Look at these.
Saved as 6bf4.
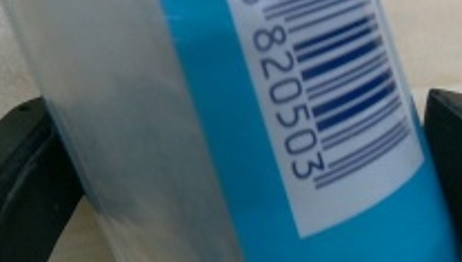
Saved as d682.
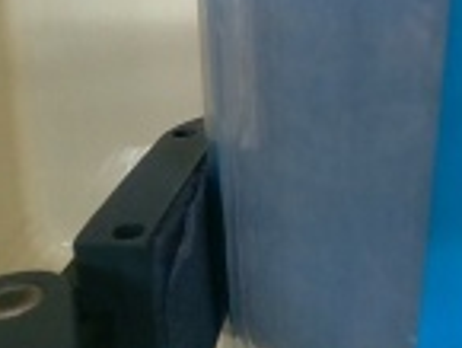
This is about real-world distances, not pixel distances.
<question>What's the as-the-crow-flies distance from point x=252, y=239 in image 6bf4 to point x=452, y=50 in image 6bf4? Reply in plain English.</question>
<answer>104 mm or so.</answer>
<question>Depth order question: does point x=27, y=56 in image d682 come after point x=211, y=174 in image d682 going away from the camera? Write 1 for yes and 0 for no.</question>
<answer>1</answer>
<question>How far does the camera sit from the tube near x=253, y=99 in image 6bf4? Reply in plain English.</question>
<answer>About 61 mm from the camera.</answer>
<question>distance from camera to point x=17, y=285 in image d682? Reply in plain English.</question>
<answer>Roughly 75 mm.</answer>
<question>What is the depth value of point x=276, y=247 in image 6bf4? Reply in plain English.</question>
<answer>The depth is 65 mm.</answer>
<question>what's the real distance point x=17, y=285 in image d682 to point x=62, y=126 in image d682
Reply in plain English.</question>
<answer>That's roughly 212 mm.</answer>
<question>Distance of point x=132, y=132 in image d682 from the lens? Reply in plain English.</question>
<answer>282 mm or so.</answer>
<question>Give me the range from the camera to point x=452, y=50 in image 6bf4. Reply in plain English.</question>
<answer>140 mm from the camera.</answer>
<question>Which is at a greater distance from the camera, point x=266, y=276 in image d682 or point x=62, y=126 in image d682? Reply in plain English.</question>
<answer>Point x=62, y=126 in image d682 is further away.</answer>
